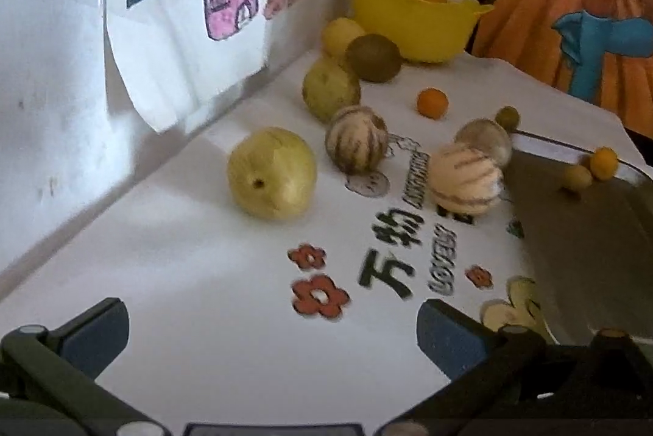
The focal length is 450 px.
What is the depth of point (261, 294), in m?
0.226
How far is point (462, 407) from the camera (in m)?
0.064
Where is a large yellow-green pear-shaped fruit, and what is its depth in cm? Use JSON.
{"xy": [272, 182], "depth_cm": 24.4}
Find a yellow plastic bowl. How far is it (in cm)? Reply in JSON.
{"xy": [415, 27], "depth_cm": 52.1}
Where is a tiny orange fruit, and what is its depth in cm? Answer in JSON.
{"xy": [432, 103], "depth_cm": 42.9}
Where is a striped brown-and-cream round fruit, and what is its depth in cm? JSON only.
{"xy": [355, 138], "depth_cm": 31.4}
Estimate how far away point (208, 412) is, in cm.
16.8
